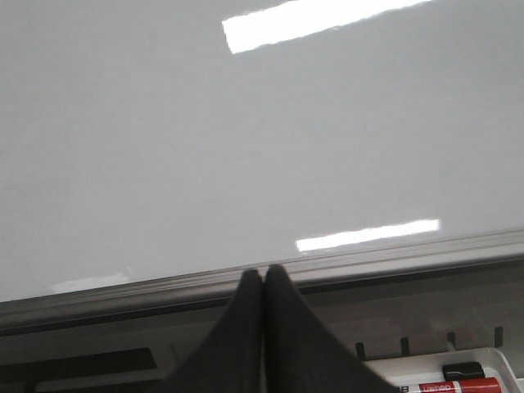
alignment move for the tray at <492, 361>? Centering the claw on the tray at <492, 361> means moving it 0.208 m right and 0.204 m down.
Approach-axis distance from fingertips to the tray at <492, 361>, please. Measured along the approach axis, the fingertips are short of the tray at <492, 361> by 0.185 m.
